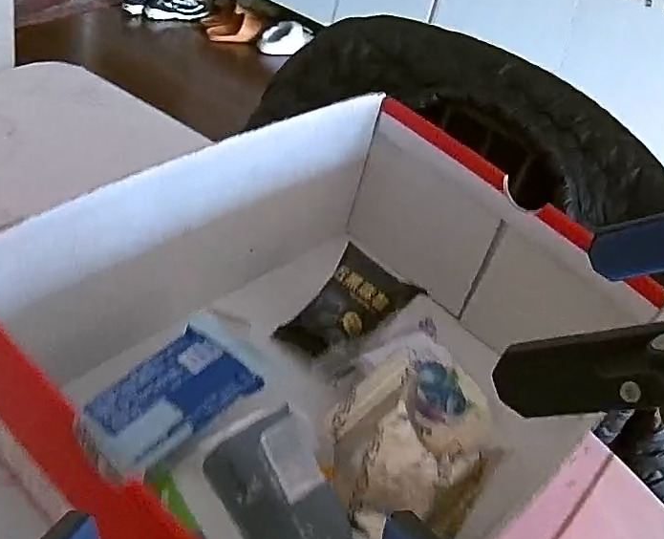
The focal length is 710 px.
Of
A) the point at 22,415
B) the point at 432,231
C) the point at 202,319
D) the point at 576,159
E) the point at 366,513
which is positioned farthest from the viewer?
the point at 576,159

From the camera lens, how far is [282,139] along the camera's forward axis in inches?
14.74

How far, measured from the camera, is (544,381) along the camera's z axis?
0.536 ft

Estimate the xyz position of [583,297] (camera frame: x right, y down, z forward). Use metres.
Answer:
(0.138, 0.013, 0.379)

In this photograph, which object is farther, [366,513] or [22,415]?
[366,513]

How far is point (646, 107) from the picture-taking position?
171.5 centimetres

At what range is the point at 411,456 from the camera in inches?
11.62

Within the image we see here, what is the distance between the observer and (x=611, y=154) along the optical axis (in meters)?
0.654

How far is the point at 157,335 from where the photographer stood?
0.380 meters

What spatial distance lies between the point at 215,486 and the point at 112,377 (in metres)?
0.102

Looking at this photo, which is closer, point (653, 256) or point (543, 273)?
point (653, 256)

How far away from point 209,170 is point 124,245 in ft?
0.181

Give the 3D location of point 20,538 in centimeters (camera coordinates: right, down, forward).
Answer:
(-13.7, 11.8, 28.0)

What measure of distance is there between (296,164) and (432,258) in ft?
0.350

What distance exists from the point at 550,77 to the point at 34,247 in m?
0.580

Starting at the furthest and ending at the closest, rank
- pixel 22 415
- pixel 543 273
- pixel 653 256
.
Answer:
pixel 543 273 > pixel 22 415 > pixel 653 256

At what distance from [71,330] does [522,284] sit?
9.70 inches

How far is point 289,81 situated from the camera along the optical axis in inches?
31.15

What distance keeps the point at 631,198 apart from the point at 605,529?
37.3cm

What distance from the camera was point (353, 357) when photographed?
367 millimetres

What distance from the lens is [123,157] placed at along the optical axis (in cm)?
51.2

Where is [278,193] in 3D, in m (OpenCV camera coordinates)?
(-0.029, -0.042, 0.399)

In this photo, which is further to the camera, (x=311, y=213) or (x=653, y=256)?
(x=311, y=213)
